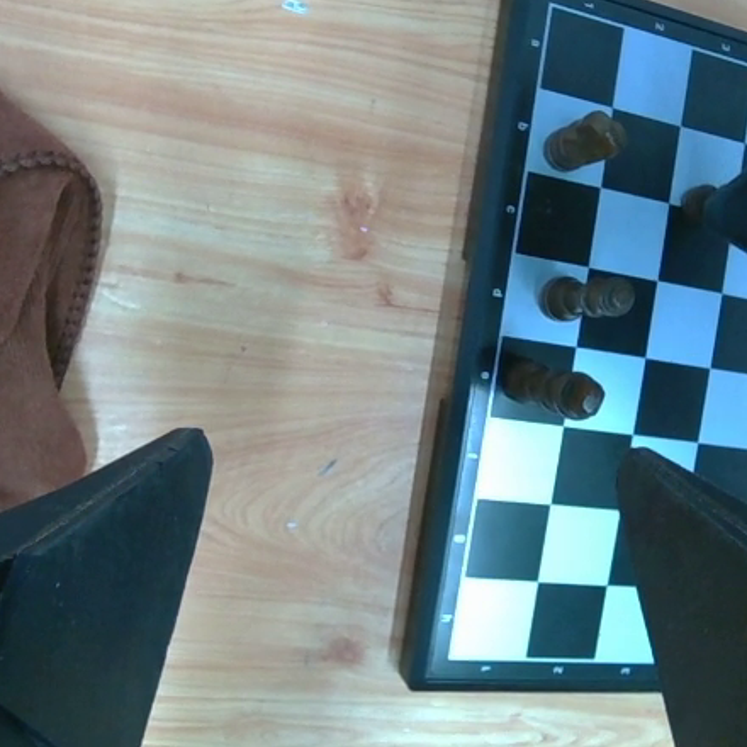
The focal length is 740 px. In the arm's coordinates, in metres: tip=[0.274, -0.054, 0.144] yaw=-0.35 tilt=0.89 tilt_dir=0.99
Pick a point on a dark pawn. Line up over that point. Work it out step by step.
Dark pawn: pixel (588, 143)
Spot straight below the gripper: (319, 404)
Gap right in the image ~ 0.085 m
Gap up in the image ~ 0.094 m
Image right, in the arm's axes = (cos(yaw), sin(yaw)) = (cos(-0.35), sin(-0.35)) = (0.939, -0.343)
Image up, in the arm's axes = (-sin(yaw), cos(yaw)) = (0.343, 0.939)
Move = gap right * image right + gap up * image up = 0.085 * (0.939, -0.343) + 0.094 * (0.343, 0.939) = (0.112, 0.059) m
Target = tip + move = (0.274, -0.054) + (0.112, 0.059) = (0.386, 0.005) m
Distance to move = sqrt(0.112**2 + 0.059**2) = 0.127 m
Lined up to begin with (within 0.02 m)? 0.127 >= 0.02, so no
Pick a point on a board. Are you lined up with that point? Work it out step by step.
Board: pixel (742, 391)
Spot straight below the gripper: (319, 404)
Gap right in the image ~ 0.179 m
Gap up in the image ~ 0.007 m
Image right, in the arm's axes = (cos(yaw), sin(yaw)) = (cos(-0.35), sin(-0.35)) = (0.939, -0.343)
Image up, in the arm's axes = (-sin(yaw), cos(yaw)) = (0.343, 0.939)
Move = gap right * image right + gap up * image up = 0.179 * (0.939, -0.343) + 0.007 * (0.343, 0.939) = (0.170, -0.055) m
Target = tip + move = (0.274, -0.054) + (0.170, -0.055) = (0.444, -0.109) m
Distance to move = sqrt(0.170**2 + (-0.055)**2) = 0.179 m
Lined up (within 0.02 m)? 0.179 >= 0.02, so no
